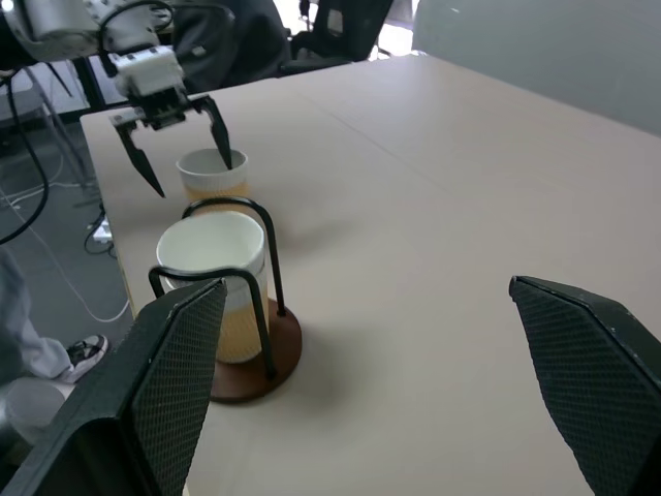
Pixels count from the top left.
How far does the camera sit from pixel <129, 468>? [centimeters] Digits only.
6.0

How far does the camera sit from pixel <46, 406>? [centimeters] Digits only.
45.6

How far does the camera sit from pixel <380, 337>? [centimeters] Digits only.
35.6

How far does the camera sit from pixel <463, 193>? [centimeters] Digits only.
53.3

How far does the camera sit from pixel <627, 414>? [centimeters] Digits only.
6.4

How far does the camera sit from pixel <624, 470>? [centimeters] Digits only.
6.6

i need the depth for pixel <482, 213>
[centimeters] Digits only.
50.0

